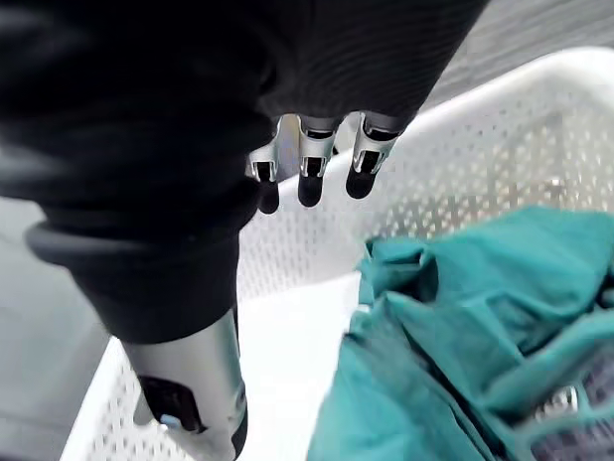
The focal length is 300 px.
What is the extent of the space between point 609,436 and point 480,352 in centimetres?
6.2

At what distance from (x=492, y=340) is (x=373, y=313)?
0.249 ft

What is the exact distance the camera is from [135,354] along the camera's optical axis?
2.42 inches

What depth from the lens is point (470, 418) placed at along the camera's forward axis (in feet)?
0.541

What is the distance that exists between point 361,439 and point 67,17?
8.44 inches

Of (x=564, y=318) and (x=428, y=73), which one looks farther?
(x=564, y=318)

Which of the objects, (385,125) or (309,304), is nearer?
(385,125)

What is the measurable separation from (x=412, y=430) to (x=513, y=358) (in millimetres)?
69

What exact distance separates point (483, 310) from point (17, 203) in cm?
39.5

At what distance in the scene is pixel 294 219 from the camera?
0.904 feet

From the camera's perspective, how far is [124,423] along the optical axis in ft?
0.833

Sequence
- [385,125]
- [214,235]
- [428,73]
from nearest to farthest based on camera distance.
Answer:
[214,235], [428,73], [385,125]

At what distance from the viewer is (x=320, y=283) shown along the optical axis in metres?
0.326

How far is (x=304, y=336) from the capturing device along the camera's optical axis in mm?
306

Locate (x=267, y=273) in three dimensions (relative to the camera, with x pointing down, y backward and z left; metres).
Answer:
(0.047, -0.324, 0.043)

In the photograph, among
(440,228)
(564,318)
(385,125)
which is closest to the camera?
(385,125)

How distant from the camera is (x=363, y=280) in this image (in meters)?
0.261

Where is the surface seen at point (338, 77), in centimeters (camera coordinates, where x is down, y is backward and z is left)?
(-3.5, -7.1, -0.7)

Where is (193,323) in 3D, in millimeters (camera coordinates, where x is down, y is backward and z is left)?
(19, -59, 23)

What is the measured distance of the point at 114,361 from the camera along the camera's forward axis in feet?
0.882

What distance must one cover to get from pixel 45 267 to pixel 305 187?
279mm

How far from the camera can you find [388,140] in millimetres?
136

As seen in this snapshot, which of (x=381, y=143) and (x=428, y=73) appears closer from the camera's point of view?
(x=428, y=73)
